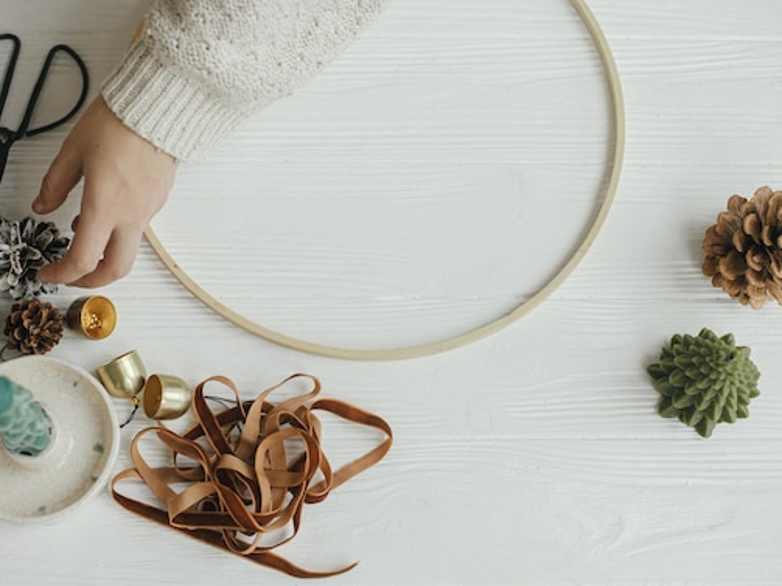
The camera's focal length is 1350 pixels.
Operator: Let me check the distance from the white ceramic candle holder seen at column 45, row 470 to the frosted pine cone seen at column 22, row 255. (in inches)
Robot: 5.5 inches.
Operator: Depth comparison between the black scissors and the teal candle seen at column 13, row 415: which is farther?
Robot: The black scissors.
